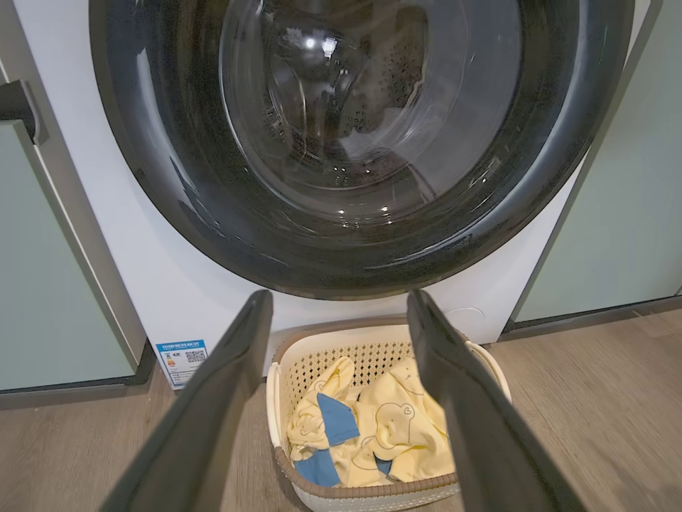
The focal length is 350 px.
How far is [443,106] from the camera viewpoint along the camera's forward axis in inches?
14.54

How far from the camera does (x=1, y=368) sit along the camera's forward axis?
0.47 metres

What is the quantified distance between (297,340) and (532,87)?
0.43 meters

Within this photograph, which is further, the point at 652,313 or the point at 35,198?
the point at 652,313

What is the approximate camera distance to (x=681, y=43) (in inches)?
14.13

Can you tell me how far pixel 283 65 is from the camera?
0.33m

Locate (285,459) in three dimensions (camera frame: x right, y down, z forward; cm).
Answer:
(-6.1, 22.3, 38.1)

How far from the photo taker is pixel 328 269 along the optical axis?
424mm

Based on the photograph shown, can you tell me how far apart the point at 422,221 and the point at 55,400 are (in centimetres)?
68.8

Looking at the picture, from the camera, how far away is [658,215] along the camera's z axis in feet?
1.76

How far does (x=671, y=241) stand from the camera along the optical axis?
58.9 centimetres

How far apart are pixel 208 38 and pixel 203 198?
14.3cm

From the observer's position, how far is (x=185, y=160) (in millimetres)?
321

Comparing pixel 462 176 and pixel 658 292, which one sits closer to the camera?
pixel 462 176

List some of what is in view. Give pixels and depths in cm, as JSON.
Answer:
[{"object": "basket", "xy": [385, 491], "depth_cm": 35.7}, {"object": "clothes", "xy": [385, 427], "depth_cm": 49.0}, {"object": "door", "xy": [356, 143], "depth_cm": 38.7}]

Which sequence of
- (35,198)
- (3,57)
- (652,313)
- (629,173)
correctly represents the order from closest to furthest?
1. (3,57)
2. (35,198)
3. (629,173)
4. (652,313)

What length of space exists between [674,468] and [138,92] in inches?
33.88

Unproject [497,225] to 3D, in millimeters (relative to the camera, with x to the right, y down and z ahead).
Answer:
(189, -36, 419)
